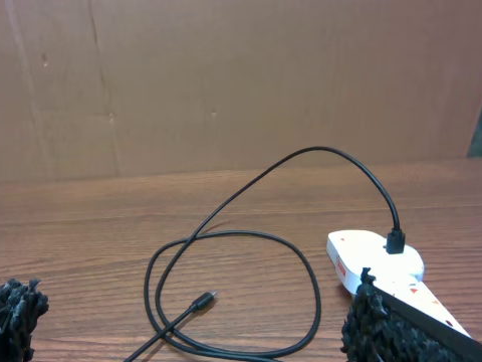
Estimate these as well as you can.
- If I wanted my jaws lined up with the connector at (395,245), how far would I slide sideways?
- I'd say 17.6 centimetres to the right.
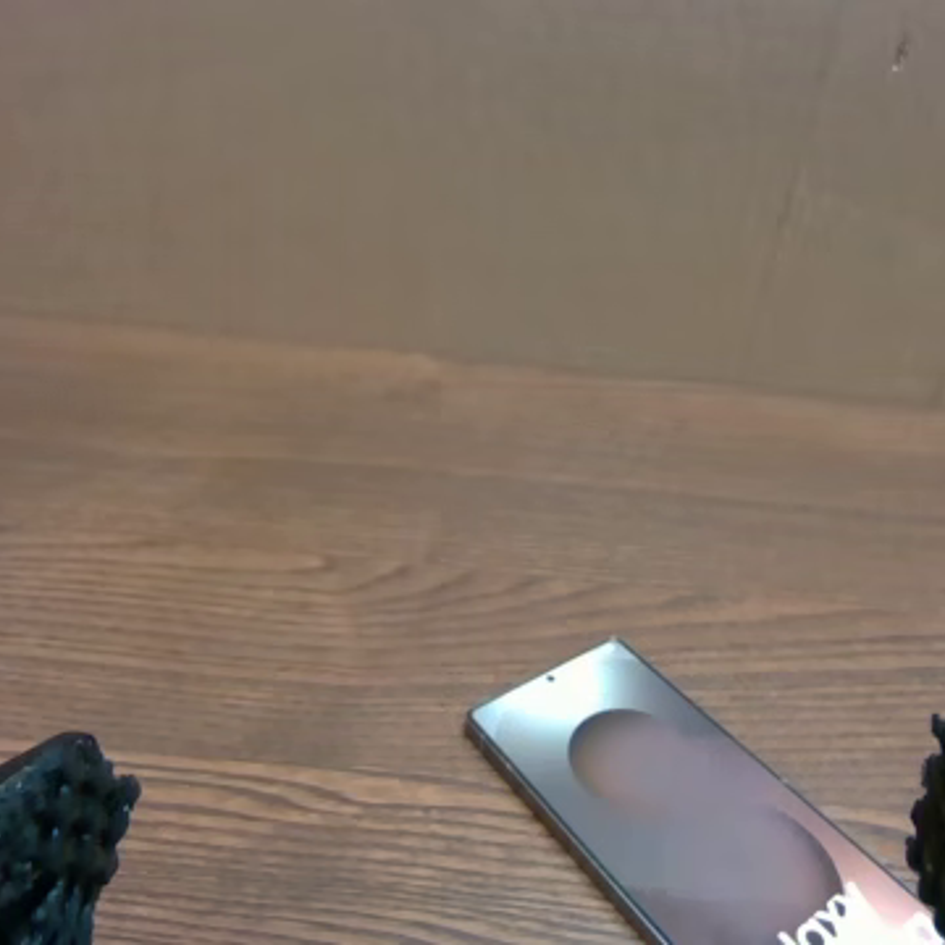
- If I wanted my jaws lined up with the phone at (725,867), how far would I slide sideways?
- I'd say 6.4 centimetres to the right.
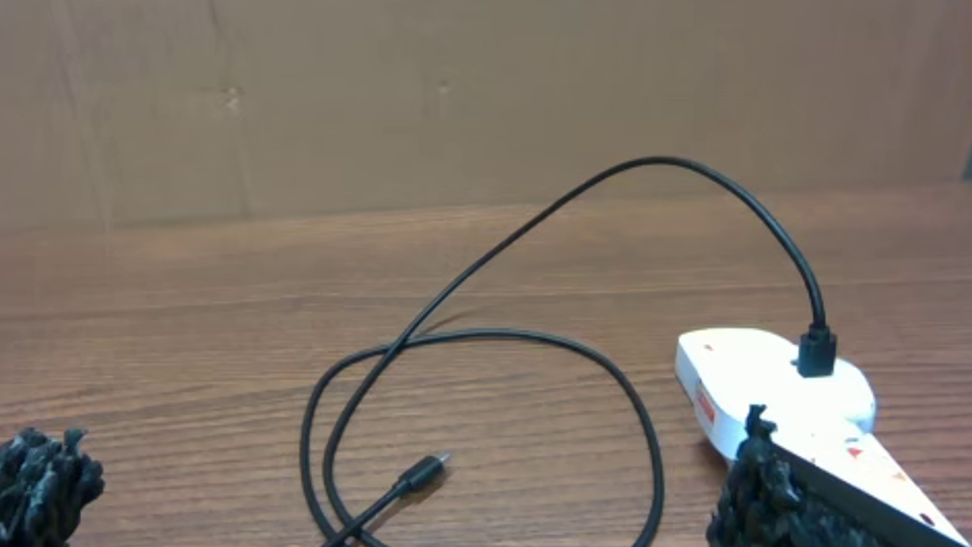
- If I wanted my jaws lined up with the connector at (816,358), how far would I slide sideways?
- I'd say 17.5 centimetres to the right.
